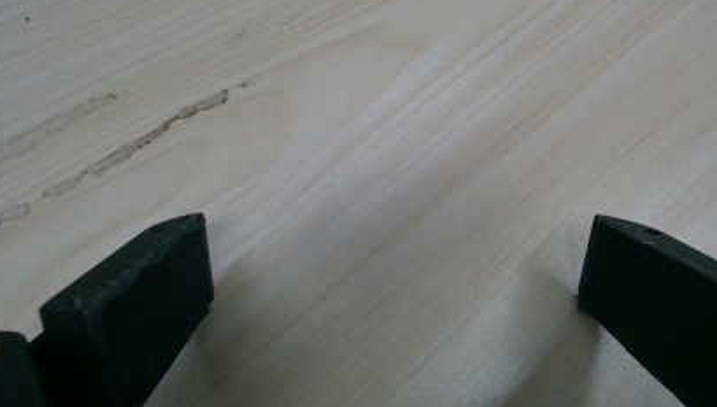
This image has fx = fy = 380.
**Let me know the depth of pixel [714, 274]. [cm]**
Approximately 6.1 cm.

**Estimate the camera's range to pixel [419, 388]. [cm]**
9.4 cm from the camera.

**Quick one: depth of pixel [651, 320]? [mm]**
Approximately 70 mm.

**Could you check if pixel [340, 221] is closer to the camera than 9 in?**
yes

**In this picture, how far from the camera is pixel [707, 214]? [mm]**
Somewhere near 113 mm.

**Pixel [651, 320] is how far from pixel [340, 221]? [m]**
Just about 0.075 m.

